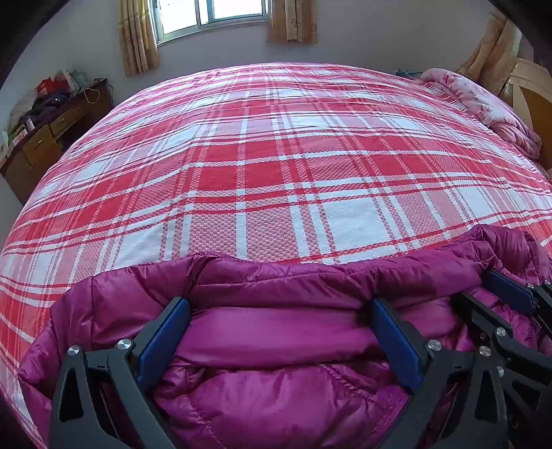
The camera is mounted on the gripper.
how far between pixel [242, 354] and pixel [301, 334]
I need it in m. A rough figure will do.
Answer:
0.03
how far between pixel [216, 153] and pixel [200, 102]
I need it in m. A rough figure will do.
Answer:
0.24
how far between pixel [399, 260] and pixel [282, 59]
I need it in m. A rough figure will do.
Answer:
1.83
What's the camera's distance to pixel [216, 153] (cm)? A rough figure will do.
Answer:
20
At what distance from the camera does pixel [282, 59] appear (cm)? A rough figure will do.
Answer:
124
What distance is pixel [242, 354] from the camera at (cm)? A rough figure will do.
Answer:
8
